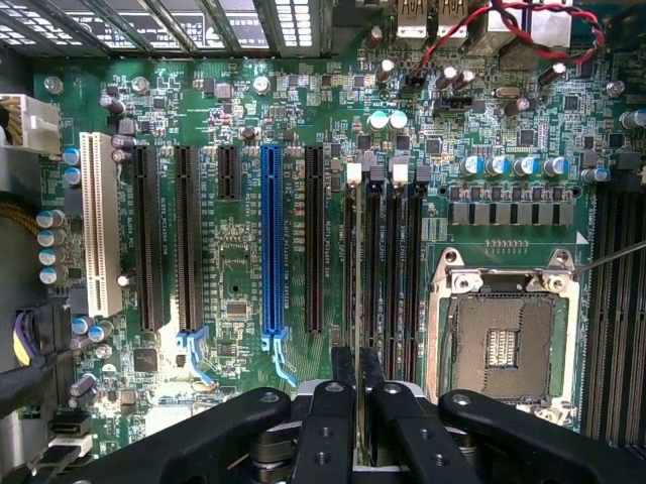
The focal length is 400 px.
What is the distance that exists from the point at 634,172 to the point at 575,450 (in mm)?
165

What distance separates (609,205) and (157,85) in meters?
0.23

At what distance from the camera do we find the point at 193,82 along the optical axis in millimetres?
188

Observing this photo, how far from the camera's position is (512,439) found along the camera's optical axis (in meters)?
0.09

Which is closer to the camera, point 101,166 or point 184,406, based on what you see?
point 101,166

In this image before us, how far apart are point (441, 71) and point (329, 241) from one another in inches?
3.82

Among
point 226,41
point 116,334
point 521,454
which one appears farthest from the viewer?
point 116,334

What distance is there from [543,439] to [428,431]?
0.03 m

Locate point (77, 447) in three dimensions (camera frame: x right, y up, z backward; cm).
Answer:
(-12.2, -10.0, -19.6)

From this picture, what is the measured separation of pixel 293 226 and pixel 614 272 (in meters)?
0.16

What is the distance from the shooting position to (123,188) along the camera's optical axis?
192 mm

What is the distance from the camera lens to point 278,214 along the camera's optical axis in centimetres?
18.9

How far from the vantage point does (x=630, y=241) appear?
194mm

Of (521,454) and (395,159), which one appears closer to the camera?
(521,454)

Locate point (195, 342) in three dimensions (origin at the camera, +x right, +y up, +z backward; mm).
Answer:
(-60, -45, -187)

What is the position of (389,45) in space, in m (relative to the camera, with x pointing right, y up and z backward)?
(0.032, 0.095, -0.186)

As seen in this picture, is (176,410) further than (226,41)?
Yes

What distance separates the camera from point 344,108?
0.623 feet

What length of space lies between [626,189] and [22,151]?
27.8 centimetres

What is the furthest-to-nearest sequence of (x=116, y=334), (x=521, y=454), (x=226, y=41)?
(x=116, y=334)
(x=226, y=41)
(x=521, y=454)

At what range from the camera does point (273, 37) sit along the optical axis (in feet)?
0.55

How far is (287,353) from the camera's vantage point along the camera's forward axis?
0.660ft

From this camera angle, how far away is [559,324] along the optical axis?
0.655 ft
